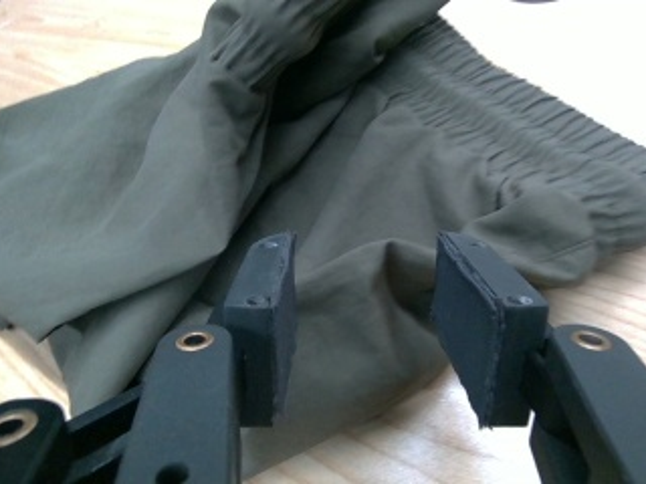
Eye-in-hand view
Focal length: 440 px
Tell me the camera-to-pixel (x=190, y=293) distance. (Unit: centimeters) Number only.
17.3
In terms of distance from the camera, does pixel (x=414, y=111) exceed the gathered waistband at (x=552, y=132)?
Yes
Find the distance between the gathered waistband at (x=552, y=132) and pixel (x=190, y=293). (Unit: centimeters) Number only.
15.4
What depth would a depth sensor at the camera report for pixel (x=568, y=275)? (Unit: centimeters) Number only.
12.5
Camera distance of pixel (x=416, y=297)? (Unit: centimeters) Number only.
13.9
